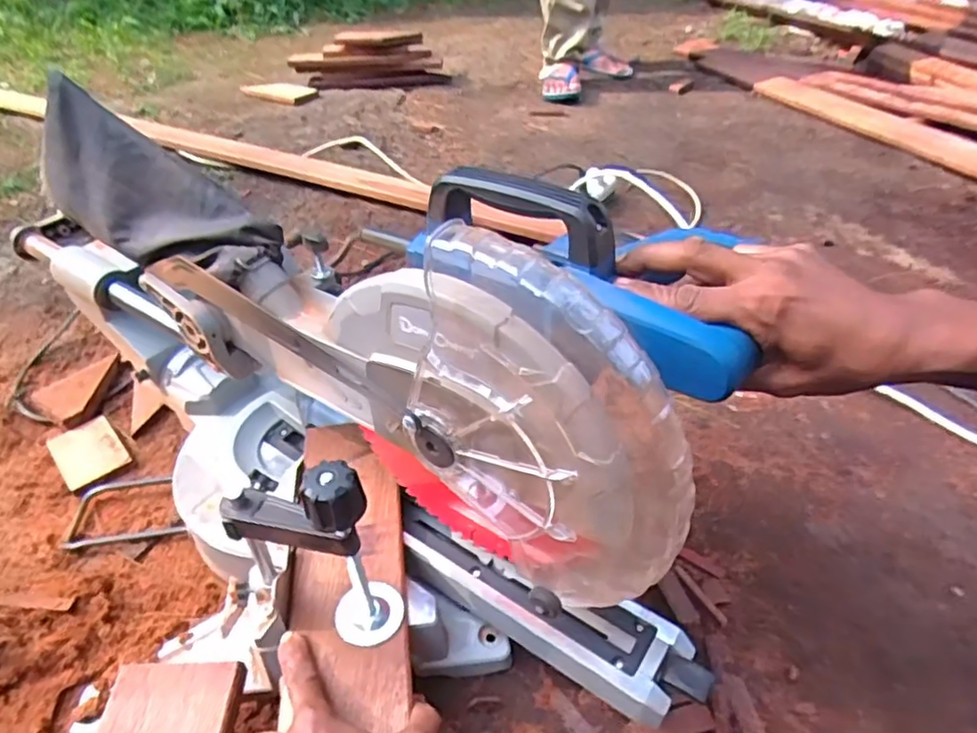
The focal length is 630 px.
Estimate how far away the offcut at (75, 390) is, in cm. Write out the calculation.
Opposite edges: (31, 402), (119, 359)
Physical span ≈ 12.5 cm
Span in pixels = √((119 - 31)² + (402 - 359)²) = 98 px
Distance from the camera = focal length · physical span / span in pixels = 630 · 12.5 / 98 = 80.4 cm
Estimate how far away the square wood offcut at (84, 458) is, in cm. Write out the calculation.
Opposite edges: (55, 465), (119, 433)
Physical span ≈ 8.2 cm
Span in pixels = √((119 - 55)² + (465 - 433)²) = 72 px
Distance from the camera = focal length · physical span / span in pixels = 630 · 8.2 / 72 = 71.8 cm
